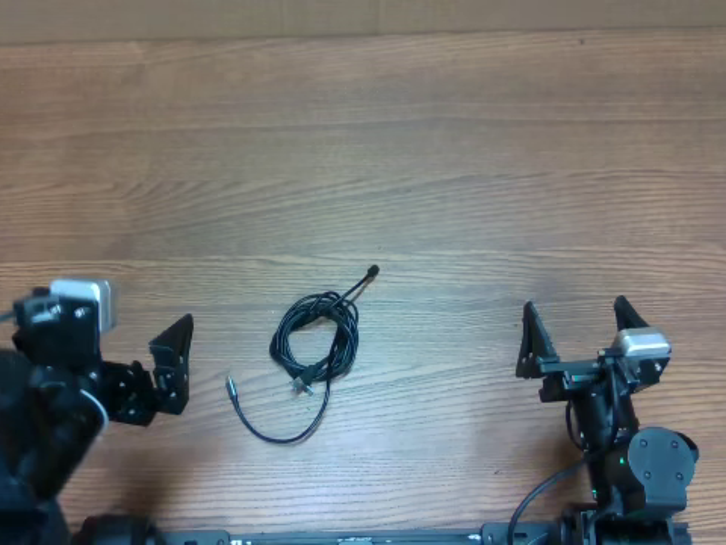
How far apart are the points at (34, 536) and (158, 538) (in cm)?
30.5
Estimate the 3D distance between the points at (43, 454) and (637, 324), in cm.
57.8
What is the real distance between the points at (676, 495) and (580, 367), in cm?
14.8
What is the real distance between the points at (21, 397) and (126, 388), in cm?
11.5
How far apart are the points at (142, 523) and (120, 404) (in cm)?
20.2
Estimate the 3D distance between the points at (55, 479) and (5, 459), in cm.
6.6
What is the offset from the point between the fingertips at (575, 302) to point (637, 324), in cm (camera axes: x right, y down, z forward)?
5.3, 2.2, -3.1
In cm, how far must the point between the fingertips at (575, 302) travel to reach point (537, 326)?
6.5
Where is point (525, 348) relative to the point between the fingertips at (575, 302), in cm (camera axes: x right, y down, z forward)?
-5.6, 5.0, -0.8
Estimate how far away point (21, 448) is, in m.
0.449
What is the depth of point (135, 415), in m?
0.561
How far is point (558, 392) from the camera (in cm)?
69.7
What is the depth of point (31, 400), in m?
0.443
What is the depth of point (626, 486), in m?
0.611
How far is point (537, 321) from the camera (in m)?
0.718
